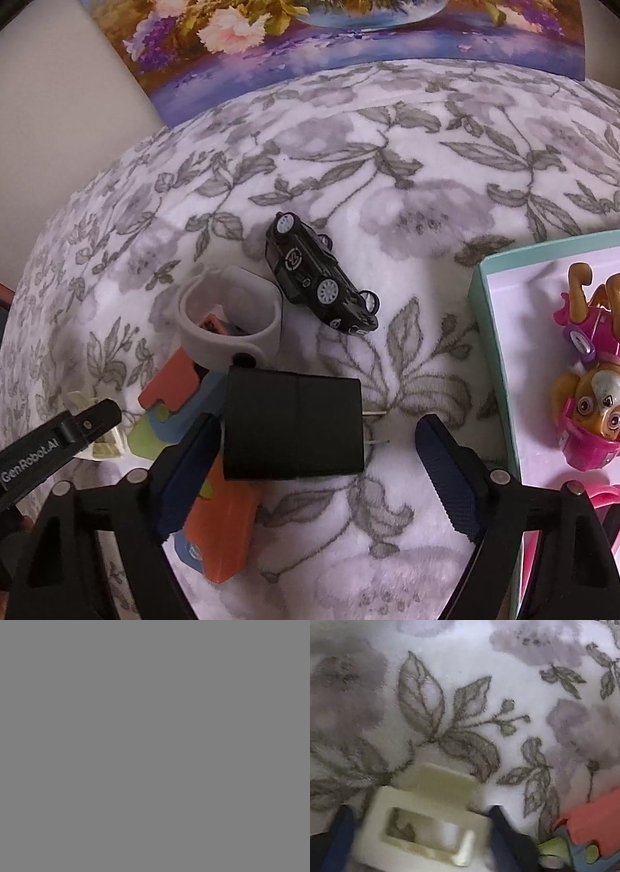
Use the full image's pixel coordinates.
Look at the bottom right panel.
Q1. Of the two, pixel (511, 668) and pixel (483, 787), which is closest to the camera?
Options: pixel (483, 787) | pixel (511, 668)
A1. pixel (483, 787)

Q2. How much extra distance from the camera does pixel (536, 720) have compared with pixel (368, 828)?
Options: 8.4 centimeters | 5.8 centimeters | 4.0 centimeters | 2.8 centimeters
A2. 5.8 centimeters

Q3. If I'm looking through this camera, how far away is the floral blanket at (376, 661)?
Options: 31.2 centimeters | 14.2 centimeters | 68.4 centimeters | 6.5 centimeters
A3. 14.2 centimeters

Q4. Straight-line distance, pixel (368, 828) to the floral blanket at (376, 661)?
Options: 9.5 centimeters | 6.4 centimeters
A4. 9.5 centimeters

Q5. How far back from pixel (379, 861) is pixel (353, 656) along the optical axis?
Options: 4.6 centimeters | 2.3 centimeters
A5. 4.6 centimeters

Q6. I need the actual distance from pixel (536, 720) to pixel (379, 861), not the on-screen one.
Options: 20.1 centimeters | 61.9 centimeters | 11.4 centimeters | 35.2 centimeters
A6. 11.4 centimeters

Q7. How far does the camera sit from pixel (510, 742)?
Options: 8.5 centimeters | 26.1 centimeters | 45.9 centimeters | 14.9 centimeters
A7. 14.9 centimeters

